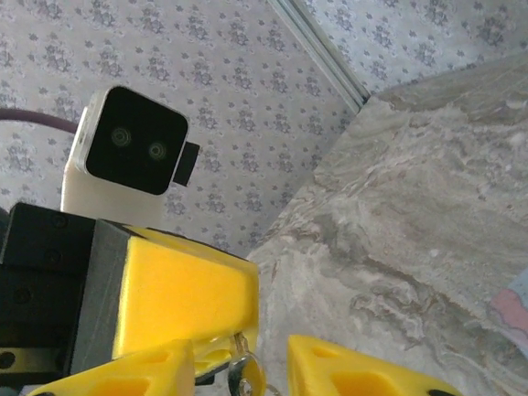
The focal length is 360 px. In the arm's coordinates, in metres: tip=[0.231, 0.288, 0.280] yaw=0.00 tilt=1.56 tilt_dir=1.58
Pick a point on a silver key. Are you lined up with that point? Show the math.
Silver key: pixel (246, 373)
Where the gripper would land if lowered straight down: (240, 355)
Gap right in the picture ≈ -0.001 m
Gap up in the picture ≈ -0.003 m
Picture right, in the arm's axes = (cos(yaw), sin(yaw)) = (cos(0.00), sin(0.00)) = (1.000, 0.000)
Picture up, in the arm's axes = (-sin(yaw), cos(yaw)) = (0.000, 1.000)
Move = gap right · picture right + gap up · picture up = -0.001 · (1.000, 0.000) + (-0.003) · (0.000, 1.000) = (-0.001, -0.003) m
Target = tip + move = (0.231, 0.288) + (-0.001, -0.003) = (0.230, 0.285) m
Length of the move = √((-0.001)² + (-0.003)²) = 0.003 m
Lined up (within 0.02 m)? 0.003 < 0.02, so yes
